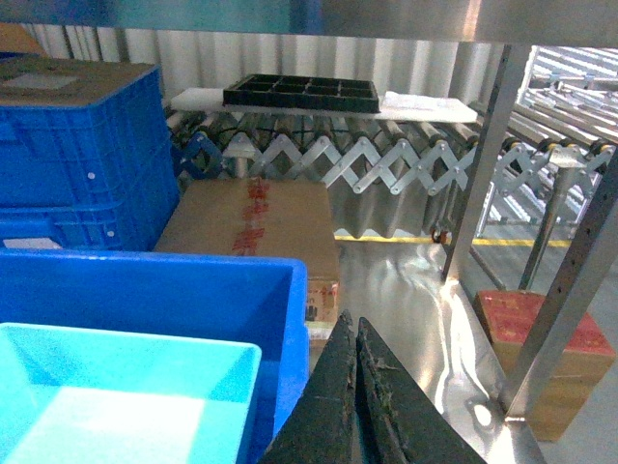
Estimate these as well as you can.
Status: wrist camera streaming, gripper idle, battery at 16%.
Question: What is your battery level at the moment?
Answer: 16%

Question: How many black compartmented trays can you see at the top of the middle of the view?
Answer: One

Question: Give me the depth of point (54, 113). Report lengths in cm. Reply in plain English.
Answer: It's about 56.0cm away.

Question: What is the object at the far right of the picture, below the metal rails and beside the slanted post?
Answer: A brown cardboard box

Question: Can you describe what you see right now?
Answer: I see a blue bin with a pale turquoise container in front of it, with cardboard boxes, a blue crate, a black tray and metal racks or frames around and behind them.

